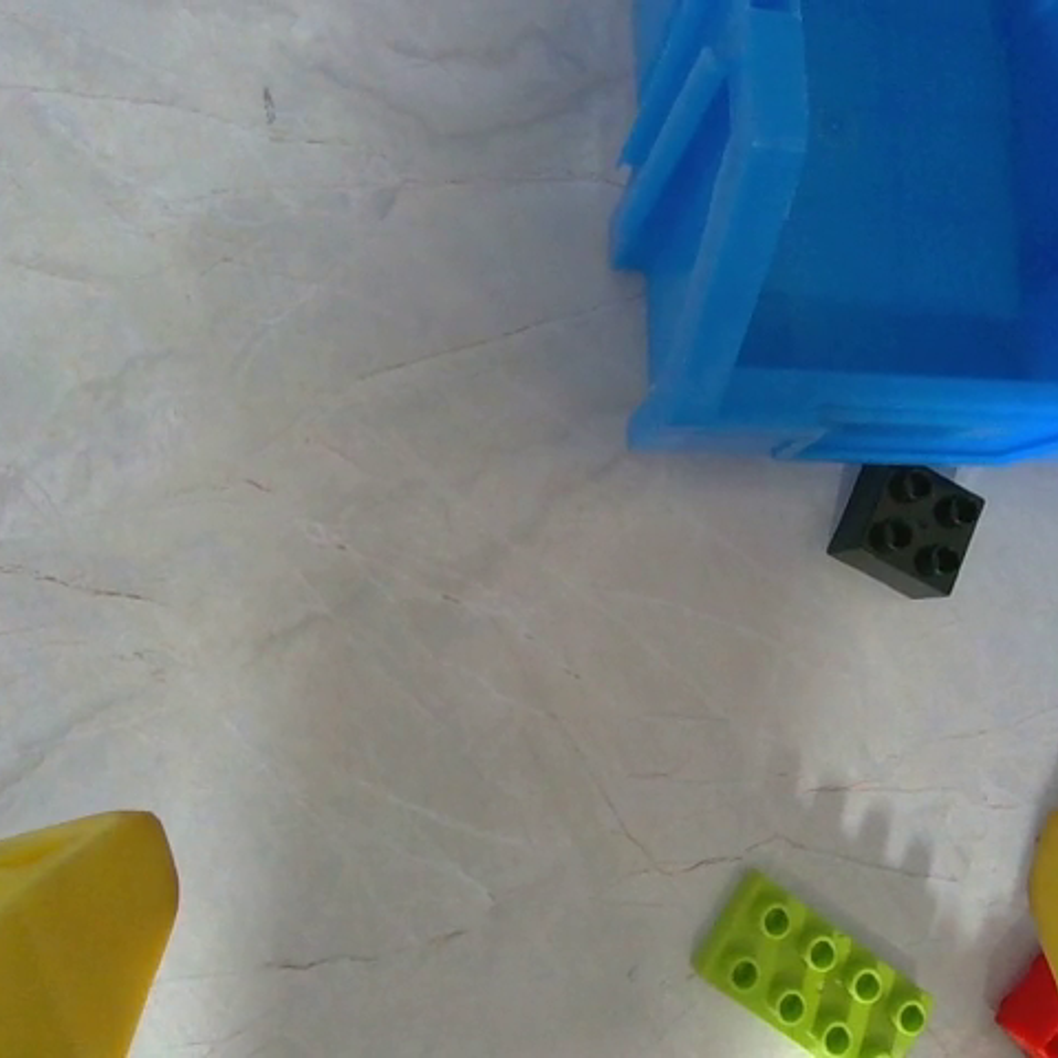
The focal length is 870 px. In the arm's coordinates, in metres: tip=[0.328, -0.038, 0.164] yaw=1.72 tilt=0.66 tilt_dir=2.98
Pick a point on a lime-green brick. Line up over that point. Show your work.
Lime-green brick: pixel (774, 957)
Going straight down, the gripper lands at: (475, 752)
Offset right in the image: about 0.080 m
Offset up in the image: about -0.055 m
Image right, in the arm's axes = (cos(yaw), sin(yaw)) = (cos(1.72), sin(1.72)) = (-0.149, 0.989)
Image up, in the arm's axes = (-sin(yaw), cos(yaw)) = (-0.989, -0.149)
Move = offset right * image right + offset up * image up = 0.080 * (-0.149, 0.989) + (-0.055) * (-0.989, -0.149) = (0.042, 0.087) m
New position = tip + move = (0.328, -0.038) + (0.042, 0.087) = (0.370, 0.049) m
Distance to move = sqrt(0.042^2 + 0.087^2) = 0.097 m
Lined up before the move (within 0.02 m)? 0.097 >= 0.02, so no
